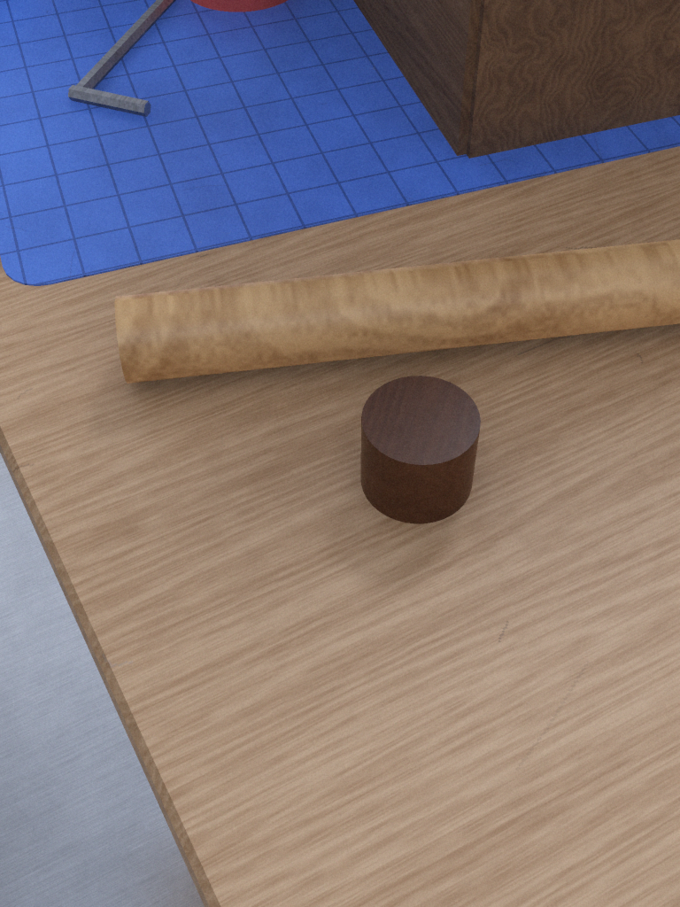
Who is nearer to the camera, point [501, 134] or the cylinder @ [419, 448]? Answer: cylinder @ [419, 448]
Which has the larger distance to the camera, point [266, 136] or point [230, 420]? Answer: point [266, 136]
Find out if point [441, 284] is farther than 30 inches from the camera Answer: no
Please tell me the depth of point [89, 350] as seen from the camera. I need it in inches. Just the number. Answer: 12.9
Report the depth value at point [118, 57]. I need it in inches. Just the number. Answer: 16.8
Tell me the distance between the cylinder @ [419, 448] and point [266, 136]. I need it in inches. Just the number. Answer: 6.9
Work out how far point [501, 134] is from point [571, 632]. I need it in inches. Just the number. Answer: 7.7
